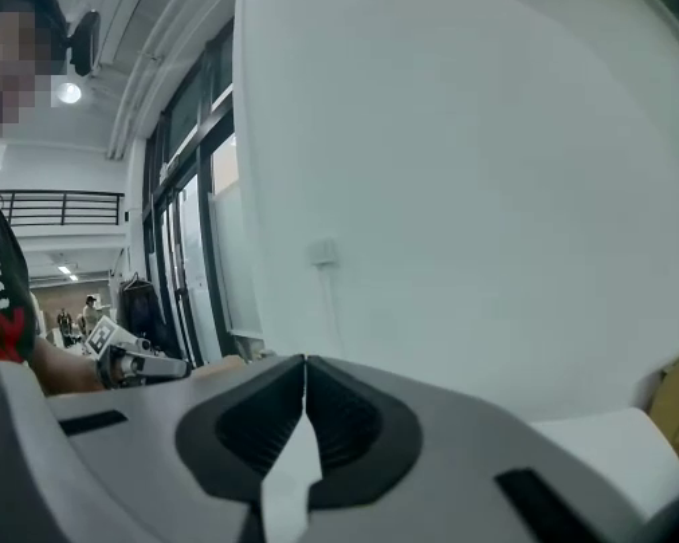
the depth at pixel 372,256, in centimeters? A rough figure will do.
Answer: Approx. 63 centimeters
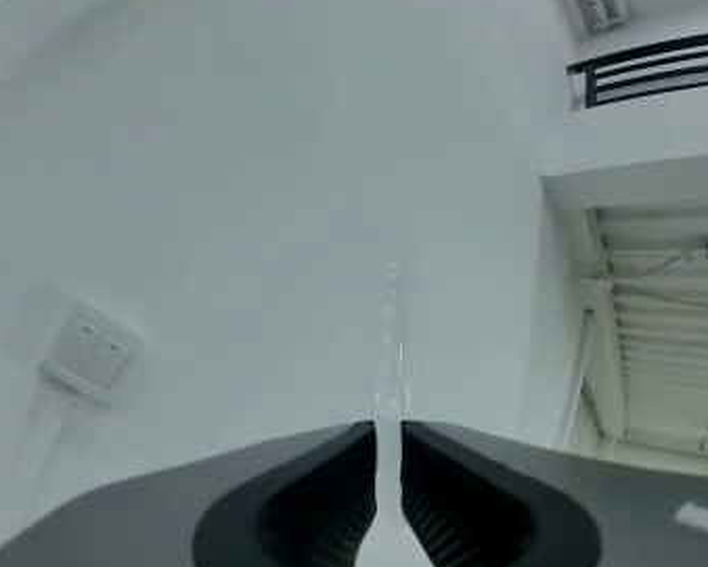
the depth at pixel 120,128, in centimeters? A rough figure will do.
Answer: Approx. 33 centimeters
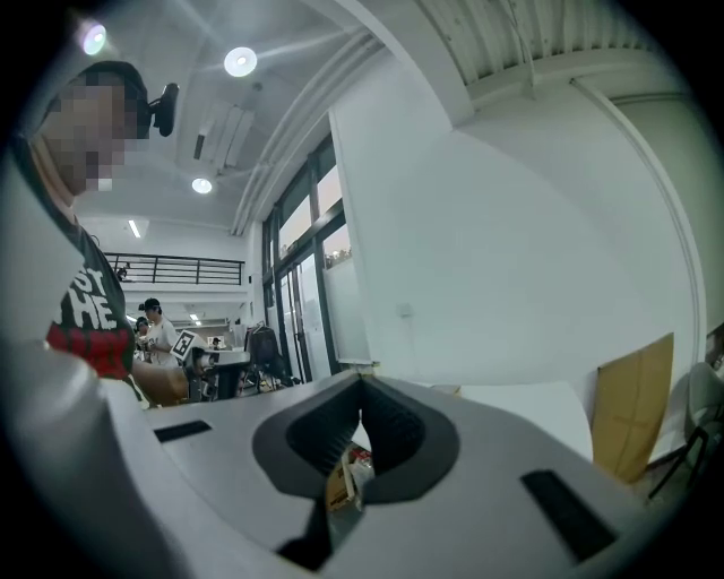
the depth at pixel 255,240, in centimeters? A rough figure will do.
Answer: Approx. 456 centimeters
